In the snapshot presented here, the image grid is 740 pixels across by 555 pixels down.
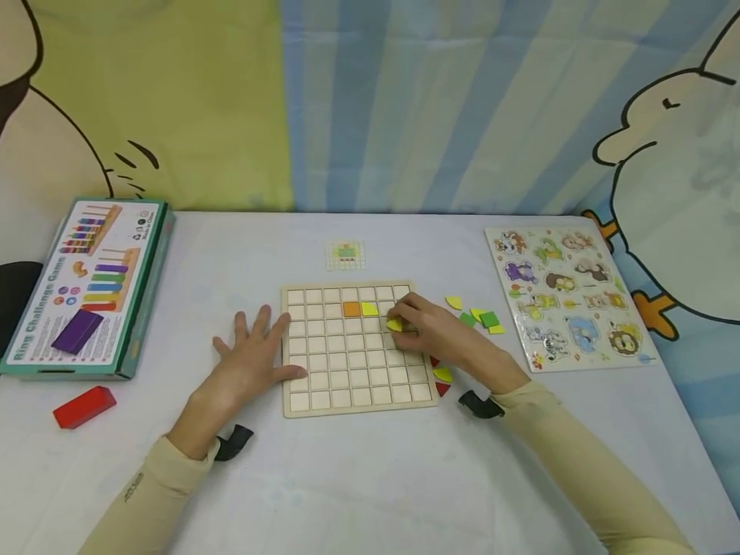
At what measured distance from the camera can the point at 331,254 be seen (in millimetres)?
628

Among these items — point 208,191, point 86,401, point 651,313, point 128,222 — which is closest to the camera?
point 86,401

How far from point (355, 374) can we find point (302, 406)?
0.293 feet

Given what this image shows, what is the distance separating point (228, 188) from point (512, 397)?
0.544 metres

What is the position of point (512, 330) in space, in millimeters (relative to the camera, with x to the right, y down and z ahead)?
(231, 96, 608)

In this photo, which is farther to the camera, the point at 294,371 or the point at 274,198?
the point at 274,198

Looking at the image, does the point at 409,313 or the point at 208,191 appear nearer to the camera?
the point at 409,313

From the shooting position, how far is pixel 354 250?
0.637 meters

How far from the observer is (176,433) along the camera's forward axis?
367 millimetres

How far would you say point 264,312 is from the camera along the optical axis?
1.781ft

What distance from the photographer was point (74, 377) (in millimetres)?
437

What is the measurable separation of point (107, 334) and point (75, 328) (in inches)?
1.43

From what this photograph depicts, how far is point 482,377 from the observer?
46.1 cm

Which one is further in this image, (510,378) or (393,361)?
(393,361)

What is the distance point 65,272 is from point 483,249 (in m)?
0.676

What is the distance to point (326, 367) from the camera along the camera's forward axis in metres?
0.529

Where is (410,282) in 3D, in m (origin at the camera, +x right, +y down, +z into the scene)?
(0.068, 0.009, 0.619)

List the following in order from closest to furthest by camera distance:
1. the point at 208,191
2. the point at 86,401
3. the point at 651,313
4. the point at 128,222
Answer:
1. the point at 86,401
2. the point at 128,222
3. the point at 208,191
4. the point at 651,313

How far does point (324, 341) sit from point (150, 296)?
27.3cm

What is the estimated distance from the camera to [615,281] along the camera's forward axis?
69.7cm

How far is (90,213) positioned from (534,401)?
695mm

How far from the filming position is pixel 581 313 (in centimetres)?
64.8

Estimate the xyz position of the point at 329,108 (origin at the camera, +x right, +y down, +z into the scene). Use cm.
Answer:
(-5.5, -25.5, 48.8)
